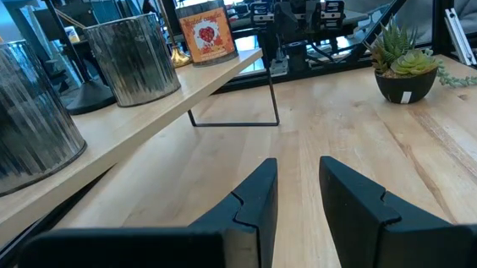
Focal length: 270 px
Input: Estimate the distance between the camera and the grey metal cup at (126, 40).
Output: Approx. 10.7 inches
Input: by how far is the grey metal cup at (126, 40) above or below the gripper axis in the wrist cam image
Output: Up 1.4 inches
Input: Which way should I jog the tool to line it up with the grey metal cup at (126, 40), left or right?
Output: Left
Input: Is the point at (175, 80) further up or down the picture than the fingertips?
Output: Up
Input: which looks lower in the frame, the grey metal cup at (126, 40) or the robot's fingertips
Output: The robot's fingertips
